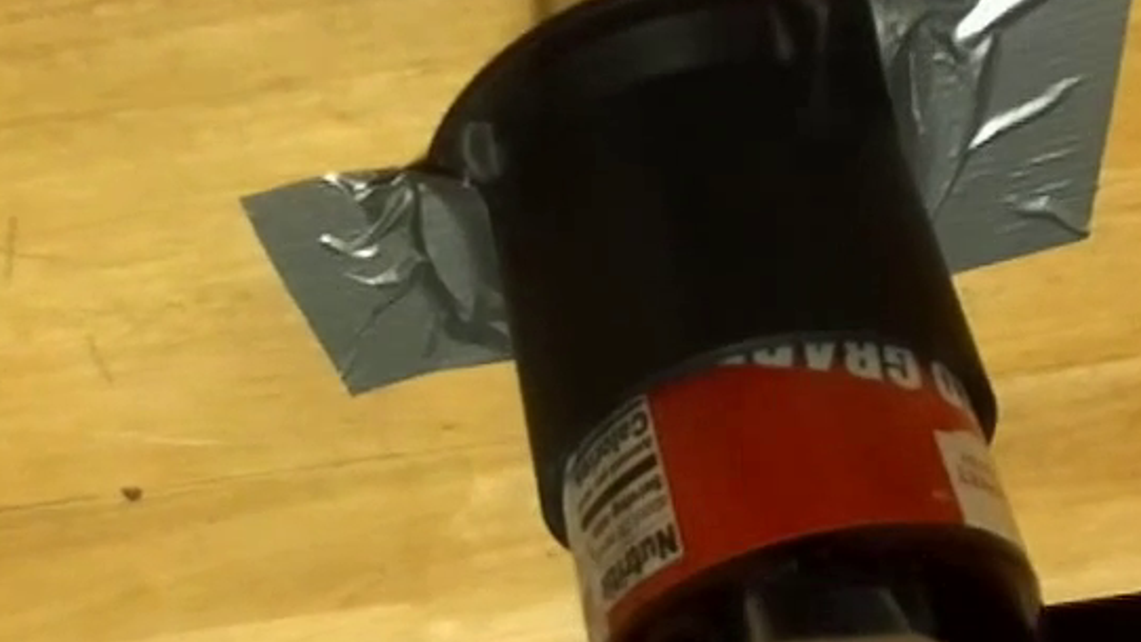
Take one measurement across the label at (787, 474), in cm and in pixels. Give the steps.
True size ≈ 6.3 cm
Edge pixels: (570, 539), (975, 418)
Size in pixels = √((975 - 570)² + (539 - 418)²) = 423 px
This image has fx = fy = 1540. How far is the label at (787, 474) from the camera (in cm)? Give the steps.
Distance from the camera = focal length × true size / size in pixels = 1540 × 6.3 / 423 = 22.9 cm
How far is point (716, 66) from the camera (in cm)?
25.4
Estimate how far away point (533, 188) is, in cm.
26.1
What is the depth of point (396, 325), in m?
0.328
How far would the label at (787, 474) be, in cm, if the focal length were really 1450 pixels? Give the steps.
Distance from the camera = focal length × true size / size in pixels = 1450 × 6.3 / 423 = 21.6 cm
